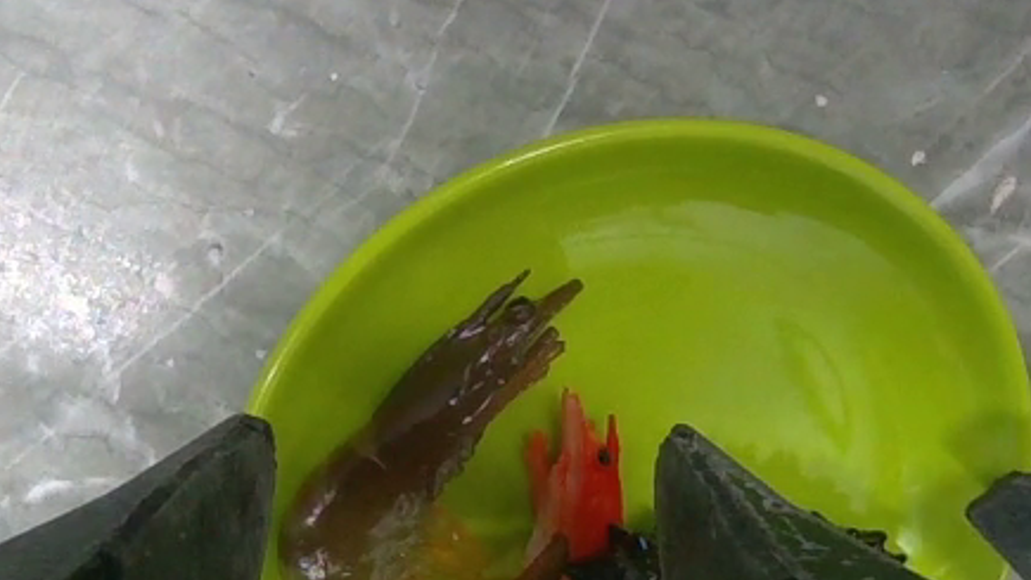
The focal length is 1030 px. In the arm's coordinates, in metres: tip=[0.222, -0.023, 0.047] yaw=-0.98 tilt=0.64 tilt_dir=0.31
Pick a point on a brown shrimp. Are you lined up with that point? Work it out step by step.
Brown shrimp: at (354, 524)
Where the gripper would land if lowered vertically: (438, 383)
Error right in the picture ~ -0.014 m
Error up in the picture ~ -0.023 m
Picture right, in the arm's axes = (cos(yaw), sin(yaw)) = (cos(-0.98), sin(-0.98)) = (0.557, -0.830)
Picture up, in the arm's axes = (-sin(yaw), cos(yaw)) = (0.830, 0.557)
Move = error right * picture right + error up * picture up = -0.014 * (0.557, -0.830) + (-0.023) * (0.830, 0.557) = (-0.027, -0.001) m
Goal = tip + move = (0.222, -0.023) + (-0.027, -0.001) = (0.195, -0.024) m
Length of the move = sqrt((-0.027)**2 + (-0.001)**2) = 0.027 m
Lined up (within 0.02 m)? 0.027 >= 0.02, so no
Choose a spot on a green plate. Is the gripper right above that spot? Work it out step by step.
Green plate: at (788, 316)
Where the gripper would land if lowered vertically: (438, 383)
Error right in the picture ~ 0.067 m
Error up in the picture ~ 0.005 m
Picture right, in the arm's axes = (cos(yaw), sin(yaw)) = (cos(-0.98), sin(-0.98)) = (0.557, -0.830)
Picture up, in the arm's axes = (-sin(yaw), cos(yaw)) = (0.830, 0.557)
Move = error right * picture right + error up * picture up = 0.067 * (0.557, -0.830) + 0.005 * (0.830, 0.557) = (0.041, -0.053) m
Goal = tip + move = (0.222, -0.023) + (0.041, -0.053) = (0.263, -0.076) m
Length of the move = sqrt(0.041**2 + (-0.053)**2) = 0.067 m
Lined up (within 0.02 m)? 0.067 >= 0.02, so no
